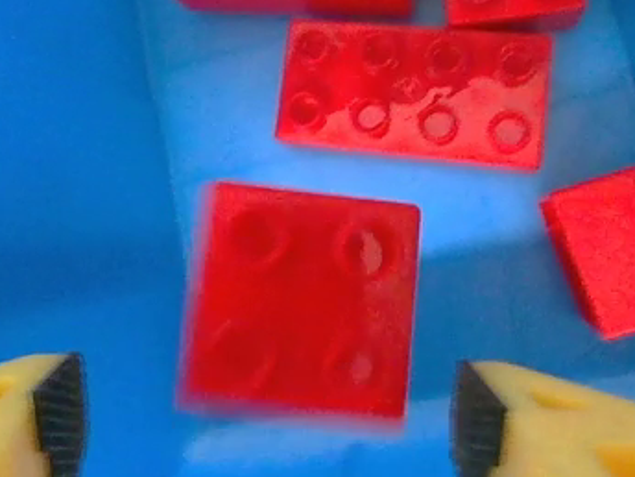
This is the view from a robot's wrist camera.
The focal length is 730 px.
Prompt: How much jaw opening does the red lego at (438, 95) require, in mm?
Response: Best guess: 30 millimeters.

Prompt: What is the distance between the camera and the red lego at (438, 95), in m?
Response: 0.169 meters or so.

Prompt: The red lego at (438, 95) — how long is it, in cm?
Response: Roughly 6.1 centimeters at its longest.

